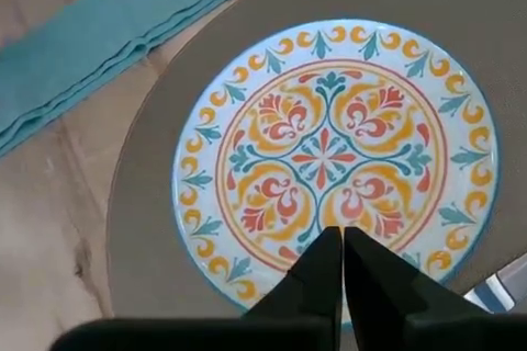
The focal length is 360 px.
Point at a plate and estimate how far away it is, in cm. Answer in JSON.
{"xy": [337, 136], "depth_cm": 23.0}
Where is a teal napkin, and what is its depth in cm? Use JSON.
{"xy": [44, 71], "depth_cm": 34.3}
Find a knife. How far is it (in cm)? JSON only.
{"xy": [518, 279], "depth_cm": 18.3}
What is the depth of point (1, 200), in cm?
30.0
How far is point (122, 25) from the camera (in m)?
0.333
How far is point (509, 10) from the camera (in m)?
0.240
